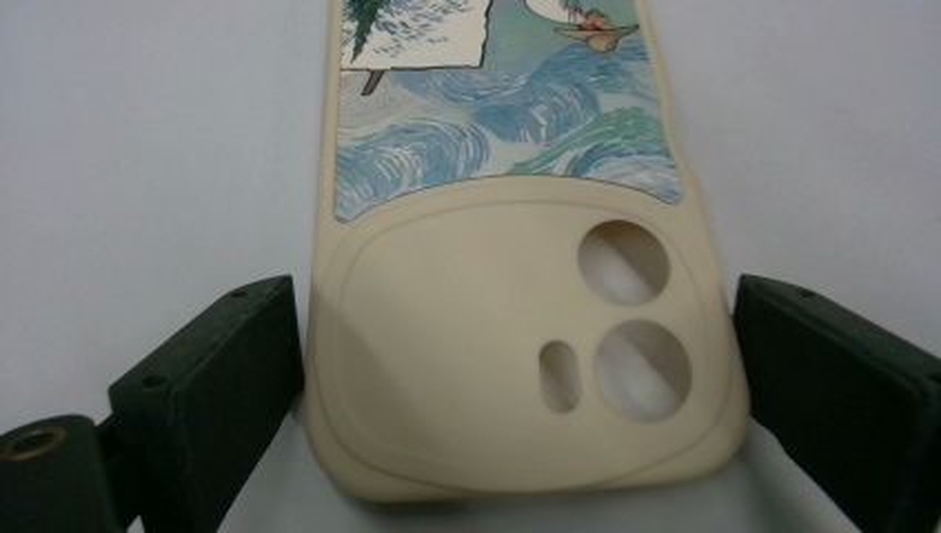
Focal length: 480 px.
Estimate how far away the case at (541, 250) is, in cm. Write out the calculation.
Real size ≈ 7.2 cm
Endpoints: (314, 250), (713, 250)
Size in the image = 713 - 314 = 399 px
Depth = focal length * real size / size in the image = 480 * 7.2 / 399 = 8.7 cm
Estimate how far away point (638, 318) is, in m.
0.081
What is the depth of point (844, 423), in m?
0.066
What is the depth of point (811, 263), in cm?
12.4
